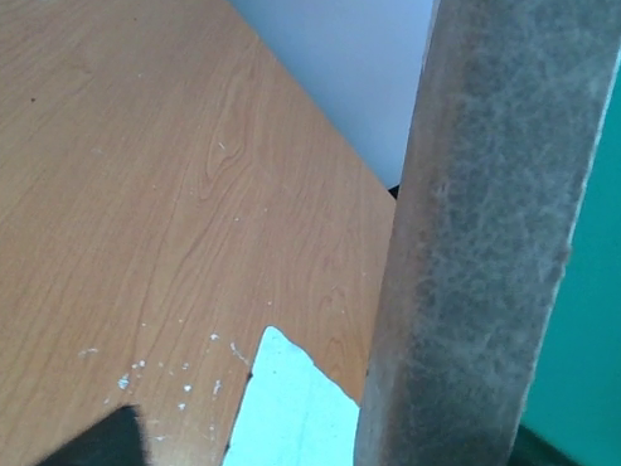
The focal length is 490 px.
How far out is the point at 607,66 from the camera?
0.06 m

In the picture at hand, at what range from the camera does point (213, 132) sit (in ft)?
1.44

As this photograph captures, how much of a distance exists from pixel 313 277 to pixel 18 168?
27.0cm

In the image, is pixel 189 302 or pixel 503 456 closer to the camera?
pixel 503 456

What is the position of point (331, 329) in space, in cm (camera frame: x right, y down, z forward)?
(2.0, 8.9, 45.5)

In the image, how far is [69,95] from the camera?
32.2 cm

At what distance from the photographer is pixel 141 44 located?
411mm

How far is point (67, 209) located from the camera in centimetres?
28.1

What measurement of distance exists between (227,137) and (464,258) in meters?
0.42

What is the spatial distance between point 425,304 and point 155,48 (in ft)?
1.40

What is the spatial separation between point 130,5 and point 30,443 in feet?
1.18

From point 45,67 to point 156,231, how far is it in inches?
4.94

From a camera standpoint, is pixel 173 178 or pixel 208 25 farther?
pixel 208 25

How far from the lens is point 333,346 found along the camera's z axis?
1.447 ft

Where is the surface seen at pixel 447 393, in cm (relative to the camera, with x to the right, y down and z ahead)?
(1.8, 2.1, 6.5)

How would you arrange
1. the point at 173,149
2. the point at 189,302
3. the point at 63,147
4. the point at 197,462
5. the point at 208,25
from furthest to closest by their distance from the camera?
1. the point at 208,25
2. the point at 173,149
3. the point at 189,302
4. the point at 63,147
5. the point at 197,462

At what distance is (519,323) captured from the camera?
6.4cm

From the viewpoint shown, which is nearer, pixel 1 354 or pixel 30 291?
pixel 1 354

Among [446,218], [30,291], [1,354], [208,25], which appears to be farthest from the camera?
[208,25]

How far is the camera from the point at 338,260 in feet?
1.73

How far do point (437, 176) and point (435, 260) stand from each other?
0.034 feet

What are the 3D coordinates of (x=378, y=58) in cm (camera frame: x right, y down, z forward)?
(9.2, -23.7, 68.4)

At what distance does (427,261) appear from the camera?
0.207 ft
